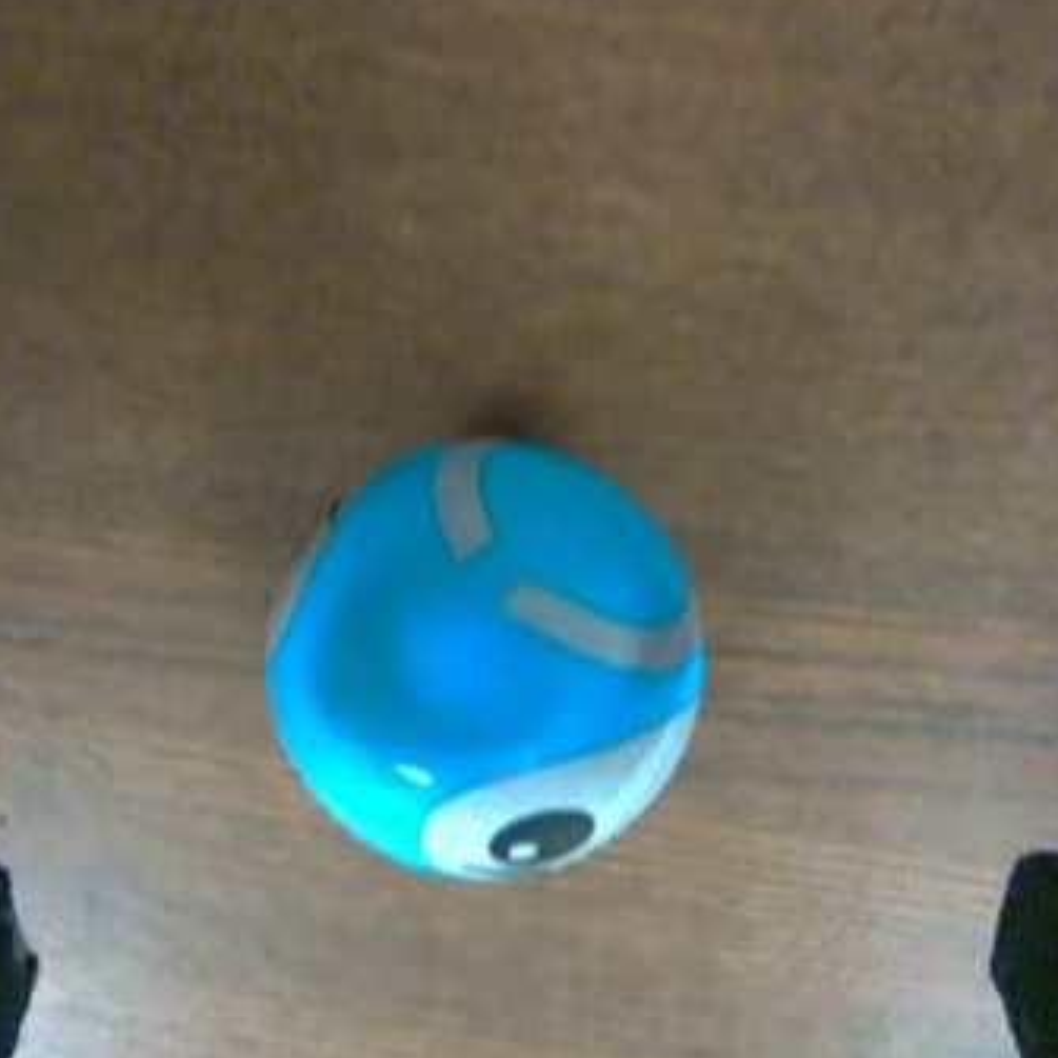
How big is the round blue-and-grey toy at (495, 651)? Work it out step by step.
True size ~ 5.6 cm
Edges: (332, 815), (640, 507)
Size in the image = sqrt((640 - 332)**2 + (815 - 507)**2) = 436 px
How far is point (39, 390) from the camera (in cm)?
18.4
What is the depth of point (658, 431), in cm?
17.5
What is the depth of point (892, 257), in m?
0.171
